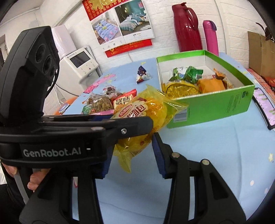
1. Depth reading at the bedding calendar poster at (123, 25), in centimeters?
51.2 cm
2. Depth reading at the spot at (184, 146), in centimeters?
15.8 cm
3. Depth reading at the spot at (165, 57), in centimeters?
35.1 cm
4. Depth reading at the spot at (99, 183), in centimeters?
15.3 cm
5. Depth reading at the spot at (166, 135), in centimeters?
18.9 cm
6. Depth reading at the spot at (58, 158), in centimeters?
3.4 cm
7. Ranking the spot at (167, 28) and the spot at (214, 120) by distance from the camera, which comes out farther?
the spot at (167, 28)
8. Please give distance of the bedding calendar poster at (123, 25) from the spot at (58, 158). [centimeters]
71.7 cm
